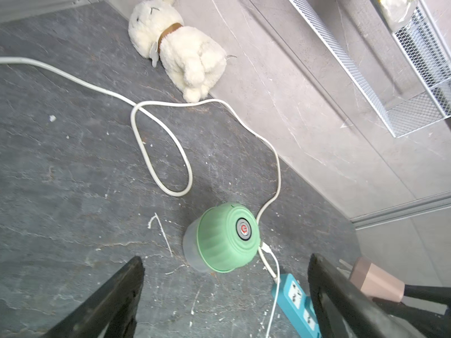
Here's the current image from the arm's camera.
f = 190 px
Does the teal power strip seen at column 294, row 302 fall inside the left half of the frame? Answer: no
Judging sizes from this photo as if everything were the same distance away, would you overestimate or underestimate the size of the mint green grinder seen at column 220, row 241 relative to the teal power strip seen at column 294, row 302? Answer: overestimate
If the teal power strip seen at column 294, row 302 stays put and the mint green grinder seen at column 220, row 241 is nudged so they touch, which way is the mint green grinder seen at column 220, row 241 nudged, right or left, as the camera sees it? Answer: right
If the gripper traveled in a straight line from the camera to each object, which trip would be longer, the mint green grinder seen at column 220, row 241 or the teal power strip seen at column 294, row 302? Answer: the teal power strip
